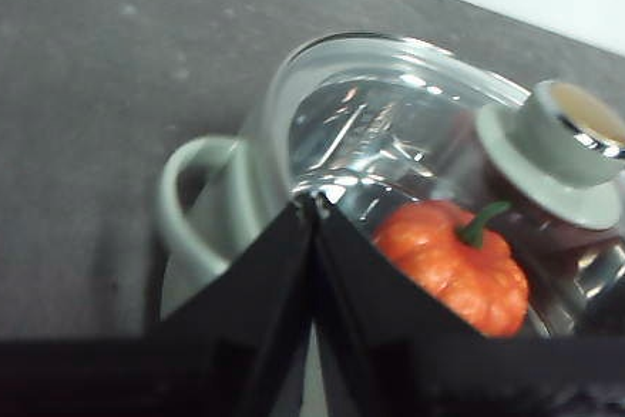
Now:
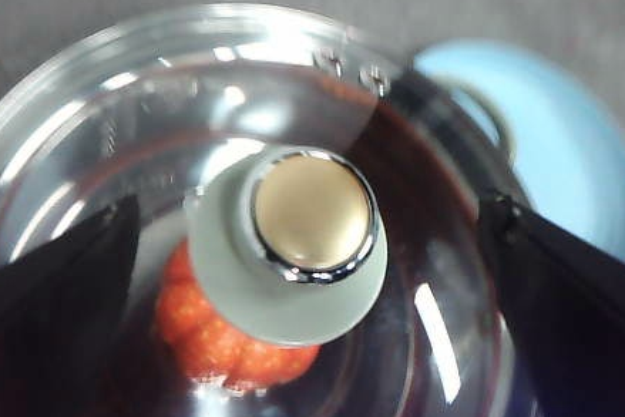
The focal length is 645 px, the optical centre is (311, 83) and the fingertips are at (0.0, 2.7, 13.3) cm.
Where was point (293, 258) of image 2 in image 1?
[585, 129]
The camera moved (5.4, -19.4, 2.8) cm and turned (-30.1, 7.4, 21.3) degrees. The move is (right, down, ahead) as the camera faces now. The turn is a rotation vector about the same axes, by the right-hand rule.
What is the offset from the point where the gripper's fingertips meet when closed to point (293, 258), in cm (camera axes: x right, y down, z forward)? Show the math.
Same point in image 1: (585, 129)
Lens distortion: small
Corrected for the turn = (585, 129) rotated by (30.1, -7.4, -21.3) degrees = (454, -322)
Shift in y = -322 - 258 = -580 px
Pixels from centre = -322 - 83 = -405 px
Depth = (focal length * move down - pixels from centre * move ahead) / shift = (645 * (-19.4) - (-405) * 2.8) / (-580) = (-12513 - (-1134)) / (-580) = -11379 / (-580) = 19.6 cm
Right of the camera = (x - centre x) * depth / focal length = (293 - 311) * 19.6 / 645 = -0.5 cm
Down from the camera = (y - centre y) * depth / focal length = (258 - 83) * 19.6 / 645 = 5.3 cm
Offset = (right, down, depth) - fingertips = (-0.5, 5.3, 19.6) - (0.0, 2.7, 13.3) = (-0.5, 2.6, 6.3) cm
Between the fingers? no
